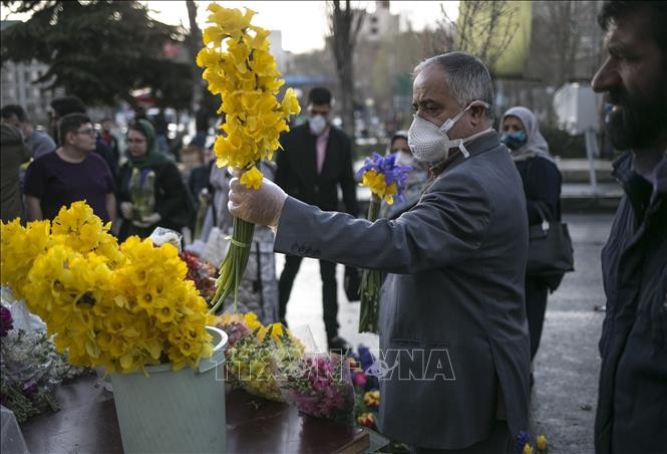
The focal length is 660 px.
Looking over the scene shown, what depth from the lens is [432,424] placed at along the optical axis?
2070mm

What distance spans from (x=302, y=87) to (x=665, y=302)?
47160 mm

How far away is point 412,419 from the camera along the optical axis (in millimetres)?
2104

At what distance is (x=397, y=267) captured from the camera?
1.87m

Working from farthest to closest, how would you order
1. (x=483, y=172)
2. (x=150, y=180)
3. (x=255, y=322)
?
(x=150, y=180) → (x=255, y=322) → (x=483, y=172)

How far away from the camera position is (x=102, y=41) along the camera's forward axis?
1788 cm

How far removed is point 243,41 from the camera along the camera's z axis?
1647 mm

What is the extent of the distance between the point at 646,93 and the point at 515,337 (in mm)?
914

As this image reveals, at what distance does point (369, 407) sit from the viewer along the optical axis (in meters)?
3.63

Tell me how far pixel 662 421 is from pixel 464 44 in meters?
4.47

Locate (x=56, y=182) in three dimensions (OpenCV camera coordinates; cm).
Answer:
(-209, -34, 496)

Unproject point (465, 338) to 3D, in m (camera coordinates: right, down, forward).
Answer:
(0.41, 0.35, 2.04)

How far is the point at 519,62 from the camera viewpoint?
296 inches

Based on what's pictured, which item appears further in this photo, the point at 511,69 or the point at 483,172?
the point at 511,69

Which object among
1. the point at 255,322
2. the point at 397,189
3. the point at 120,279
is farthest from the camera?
the point at 397,189

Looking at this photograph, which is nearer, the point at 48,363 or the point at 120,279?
the point at 120,279

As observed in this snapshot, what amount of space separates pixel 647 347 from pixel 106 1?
1892cm

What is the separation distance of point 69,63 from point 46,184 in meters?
13.9

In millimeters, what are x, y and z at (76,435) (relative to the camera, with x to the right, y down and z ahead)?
(-793, 643, 2031)

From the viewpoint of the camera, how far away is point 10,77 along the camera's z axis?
22.1 meters

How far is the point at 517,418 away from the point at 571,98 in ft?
65.1

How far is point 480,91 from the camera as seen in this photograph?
212cm
